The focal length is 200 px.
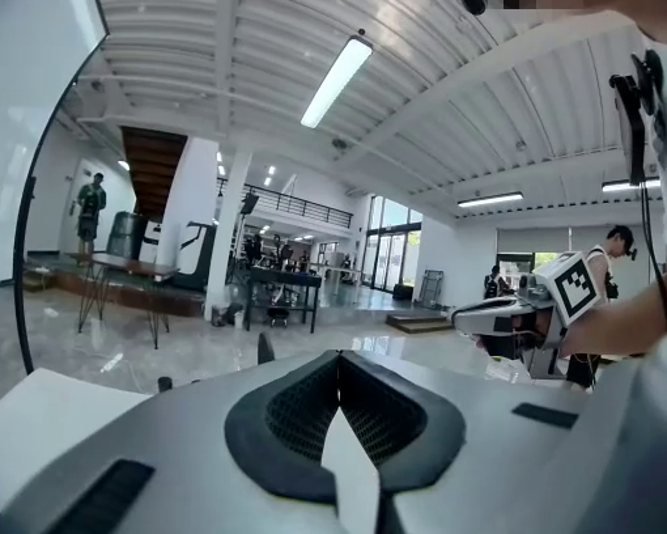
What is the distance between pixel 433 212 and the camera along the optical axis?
14.892ft

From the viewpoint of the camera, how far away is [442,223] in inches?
188.57

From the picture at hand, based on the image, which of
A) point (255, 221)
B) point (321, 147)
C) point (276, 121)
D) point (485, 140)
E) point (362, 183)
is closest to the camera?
point (485, 140)

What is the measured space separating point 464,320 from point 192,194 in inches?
160.64

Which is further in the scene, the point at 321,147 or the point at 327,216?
the point at 327,216

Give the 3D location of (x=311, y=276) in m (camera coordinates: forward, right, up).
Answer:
(2.878, -0.316, -0.145)

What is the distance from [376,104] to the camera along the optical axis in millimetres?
1801

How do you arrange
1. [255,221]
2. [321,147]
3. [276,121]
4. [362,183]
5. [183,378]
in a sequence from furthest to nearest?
[255,221], [362,183], [321,147], [276,121], [183,378]

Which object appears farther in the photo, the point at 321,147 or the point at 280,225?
the point at 280,225

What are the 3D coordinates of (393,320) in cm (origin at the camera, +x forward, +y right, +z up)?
(411.5, 127.8, -115.7)

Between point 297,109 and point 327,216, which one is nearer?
point 297,109

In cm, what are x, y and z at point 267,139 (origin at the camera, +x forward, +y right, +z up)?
(270.0, -106.6, 201.6)

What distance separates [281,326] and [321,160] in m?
2.855

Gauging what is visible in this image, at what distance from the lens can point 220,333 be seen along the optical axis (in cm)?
227.8

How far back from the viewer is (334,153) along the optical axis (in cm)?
308.4

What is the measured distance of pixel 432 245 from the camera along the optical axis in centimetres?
545.7

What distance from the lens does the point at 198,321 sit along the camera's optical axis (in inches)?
95.64

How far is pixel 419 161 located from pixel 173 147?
4.315 meters

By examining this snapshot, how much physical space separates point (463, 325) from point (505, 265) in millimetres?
5566

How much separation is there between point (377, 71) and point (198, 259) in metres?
3.396

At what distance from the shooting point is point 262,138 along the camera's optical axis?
2.662 metres

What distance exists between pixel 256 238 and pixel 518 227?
613.3cm

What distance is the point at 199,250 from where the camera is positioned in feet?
9.120
